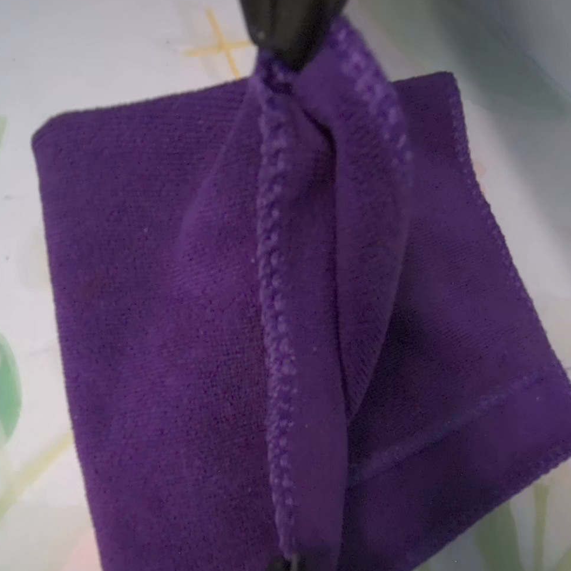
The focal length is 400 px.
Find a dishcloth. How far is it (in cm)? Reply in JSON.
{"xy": [166, 348], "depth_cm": 12.7}
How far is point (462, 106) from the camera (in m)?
0.180
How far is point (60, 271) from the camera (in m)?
0.128
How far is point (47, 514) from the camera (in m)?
0.117
